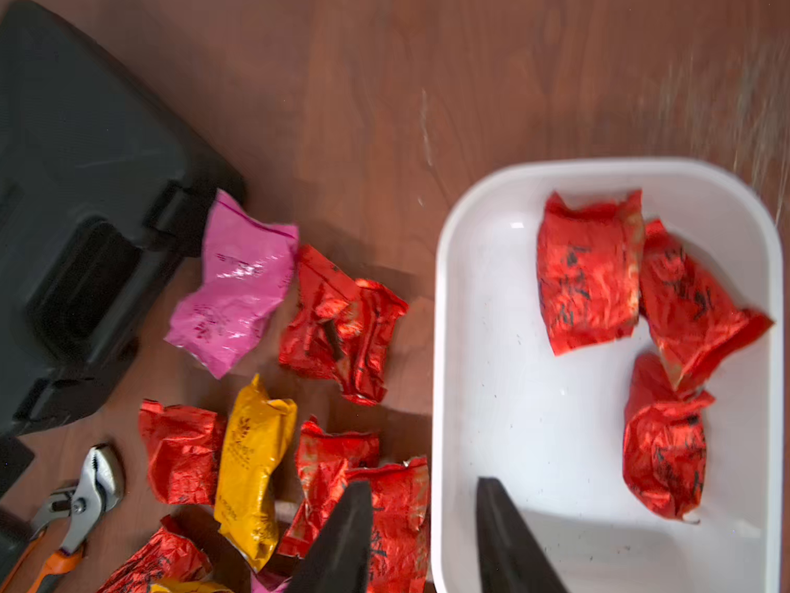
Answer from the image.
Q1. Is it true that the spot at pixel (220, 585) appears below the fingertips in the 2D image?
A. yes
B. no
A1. A

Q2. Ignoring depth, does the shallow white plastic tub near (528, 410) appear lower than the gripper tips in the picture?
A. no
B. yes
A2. A

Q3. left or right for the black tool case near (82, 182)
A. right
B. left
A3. B

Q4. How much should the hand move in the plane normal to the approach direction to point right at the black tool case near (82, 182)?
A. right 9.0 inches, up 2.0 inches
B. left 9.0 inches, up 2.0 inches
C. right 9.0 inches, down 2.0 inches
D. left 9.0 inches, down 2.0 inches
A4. B

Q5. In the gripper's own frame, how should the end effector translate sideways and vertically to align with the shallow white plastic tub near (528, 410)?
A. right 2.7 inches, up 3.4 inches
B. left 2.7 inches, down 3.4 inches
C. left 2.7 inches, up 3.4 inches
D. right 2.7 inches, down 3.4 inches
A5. D

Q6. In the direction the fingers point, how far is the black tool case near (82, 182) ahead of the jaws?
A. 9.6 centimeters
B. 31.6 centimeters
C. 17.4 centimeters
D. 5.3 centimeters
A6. C

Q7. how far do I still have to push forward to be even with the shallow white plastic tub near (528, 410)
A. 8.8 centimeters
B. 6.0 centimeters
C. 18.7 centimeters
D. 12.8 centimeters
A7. D

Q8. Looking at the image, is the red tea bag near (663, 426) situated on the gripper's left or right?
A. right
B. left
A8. A

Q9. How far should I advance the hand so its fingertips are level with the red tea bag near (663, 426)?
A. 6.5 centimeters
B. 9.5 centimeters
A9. B

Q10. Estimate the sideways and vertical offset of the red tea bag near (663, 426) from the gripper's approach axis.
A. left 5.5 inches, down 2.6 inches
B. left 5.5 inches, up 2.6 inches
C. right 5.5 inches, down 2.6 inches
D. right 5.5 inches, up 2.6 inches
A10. C

